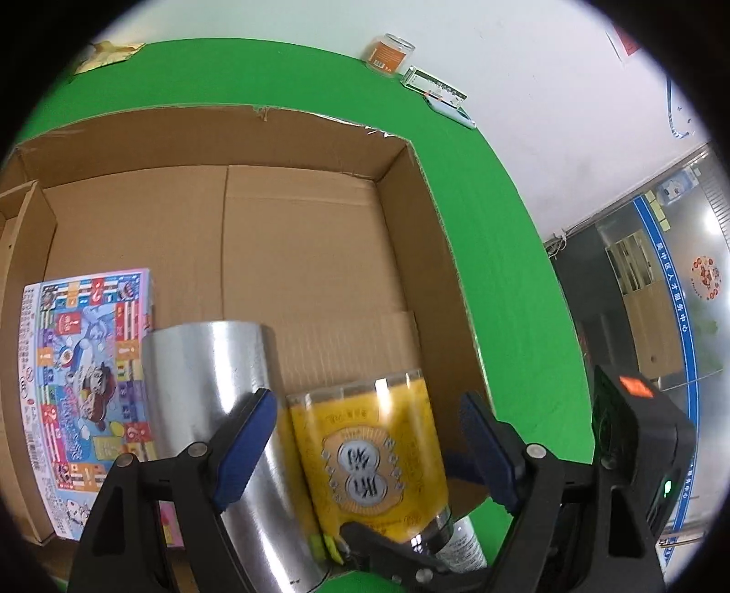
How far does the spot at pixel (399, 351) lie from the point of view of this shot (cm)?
24.5 cm

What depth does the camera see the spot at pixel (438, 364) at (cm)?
23.0 cm

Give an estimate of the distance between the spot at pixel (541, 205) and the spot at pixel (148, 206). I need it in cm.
173.2 cm

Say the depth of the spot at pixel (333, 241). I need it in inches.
9.9 in

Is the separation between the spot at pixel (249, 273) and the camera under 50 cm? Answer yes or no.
yes

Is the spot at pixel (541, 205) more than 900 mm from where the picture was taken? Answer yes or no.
yes

